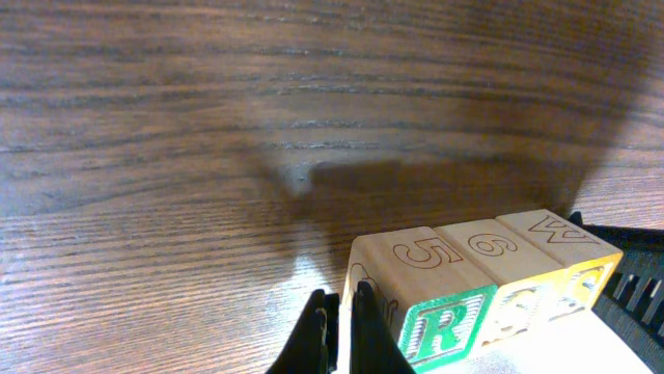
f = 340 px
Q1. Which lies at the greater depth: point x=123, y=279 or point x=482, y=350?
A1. point x=482, y=350

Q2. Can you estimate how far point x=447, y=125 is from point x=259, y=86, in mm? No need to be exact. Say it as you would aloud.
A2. fifty-seven millimetres

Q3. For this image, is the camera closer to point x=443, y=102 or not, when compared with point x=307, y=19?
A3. no

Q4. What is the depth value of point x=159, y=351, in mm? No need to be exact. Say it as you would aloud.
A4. ninety-six millimetres

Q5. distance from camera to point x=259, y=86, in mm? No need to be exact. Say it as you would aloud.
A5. seventy-five millimetres

